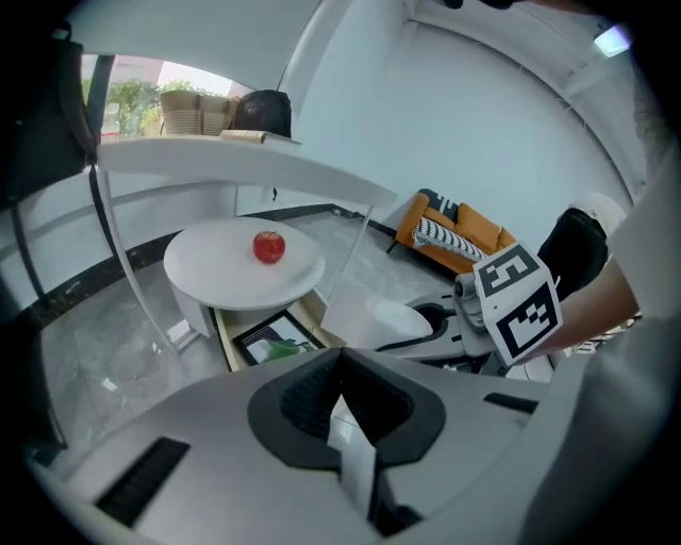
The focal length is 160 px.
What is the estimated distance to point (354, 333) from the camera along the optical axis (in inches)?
6.66

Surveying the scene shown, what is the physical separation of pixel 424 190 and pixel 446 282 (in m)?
1.02

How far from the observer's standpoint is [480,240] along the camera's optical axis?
1.30 m

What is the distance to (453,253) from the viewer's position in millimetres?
1106

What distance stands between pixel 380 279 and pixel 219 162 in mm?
946

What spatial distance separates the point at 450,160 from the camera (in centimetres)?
133.7

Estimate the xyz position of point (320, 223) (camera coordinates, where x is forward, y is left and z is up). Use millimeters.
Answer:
(1450, 176, 417)

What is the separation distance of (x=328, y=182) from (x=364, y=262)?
37.90 inches

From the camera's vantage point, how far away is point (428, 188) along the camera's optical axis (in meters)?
1.54

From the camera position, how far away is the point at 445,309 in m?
0.17

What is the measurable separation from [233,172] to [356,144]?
79.09 inches

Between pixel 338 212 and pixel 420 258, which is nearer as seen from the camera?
pixel 420 258

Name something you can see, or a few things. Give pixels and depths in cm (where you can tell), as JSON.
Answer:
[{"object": "small round white table", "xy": [212, 276], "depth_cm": 29.4}, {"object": "drawer", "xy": [228, 339]}, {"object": "dark bag", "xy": [262, 109]}, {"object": "orange armchair", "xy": [452, 228], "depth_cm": 139.4}, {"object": "red apple", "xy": [270, 246], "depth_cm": 36.2}]

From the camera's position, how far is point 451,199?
1506 millimetres

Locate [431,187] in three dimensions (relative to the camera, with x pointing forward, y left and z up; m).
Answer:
(1.538, -1.007, 0.887)

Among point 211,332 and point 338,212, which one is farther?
point 338,212

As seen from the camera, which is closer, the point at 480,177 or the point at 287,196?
the point at 287,196

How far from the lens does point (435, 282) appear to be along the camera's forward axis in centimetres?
125.3
